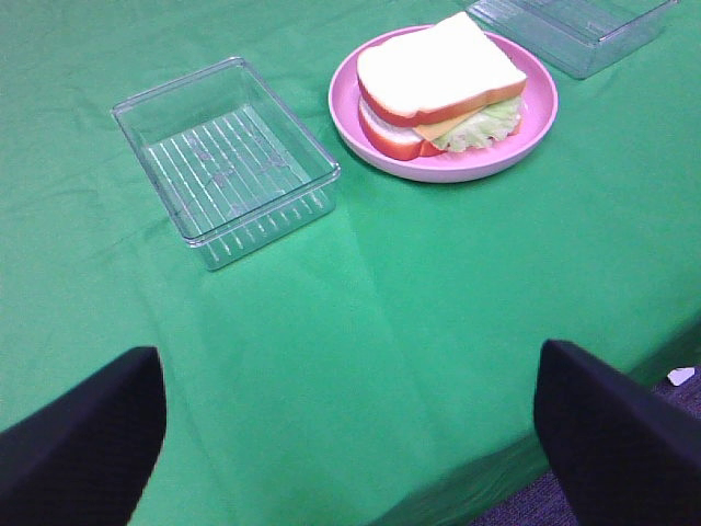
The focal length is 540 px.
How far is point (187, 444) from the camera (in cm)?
35.2
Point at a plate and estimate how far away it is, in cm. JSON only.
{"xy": [468, 164], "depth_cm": 47.8}
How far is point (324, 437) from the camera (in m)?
0.350
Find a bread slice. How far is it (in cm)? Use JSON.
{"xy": [429, 76], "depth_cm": 47.8}
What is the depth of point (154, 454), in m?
0.115
